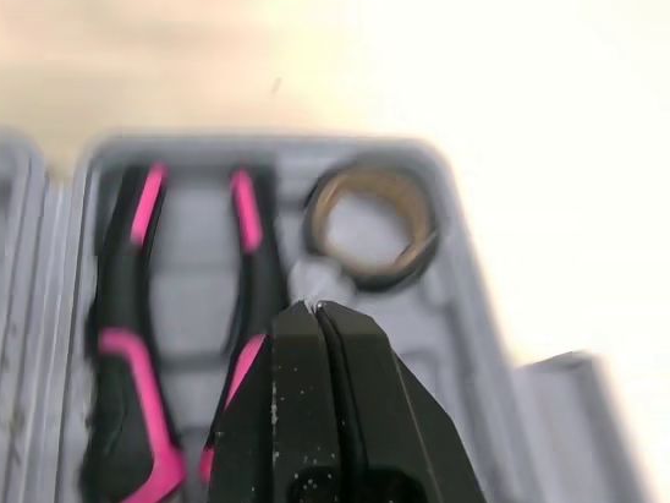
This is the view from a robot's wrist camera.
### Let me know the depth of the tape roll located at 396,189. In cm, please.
approx. 15.7 centimeters

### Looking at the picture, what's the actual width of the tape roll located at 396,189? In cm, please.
approx. 4.3 centimeters

